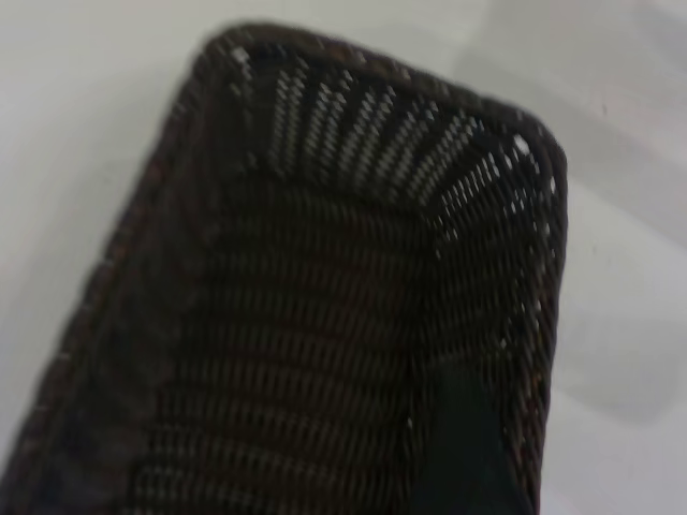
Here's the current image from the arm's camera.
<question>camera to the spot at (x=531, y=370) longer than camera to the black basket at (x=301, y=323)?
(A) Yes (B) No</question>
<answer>B</answer>
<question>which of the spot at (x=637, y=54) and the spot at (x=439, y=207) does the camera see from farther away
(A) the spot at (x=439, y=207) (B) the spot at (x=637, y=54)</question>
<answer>B</answer>
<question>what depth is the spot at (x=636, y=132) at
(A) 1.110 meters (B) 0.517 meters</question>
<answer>B</answer>
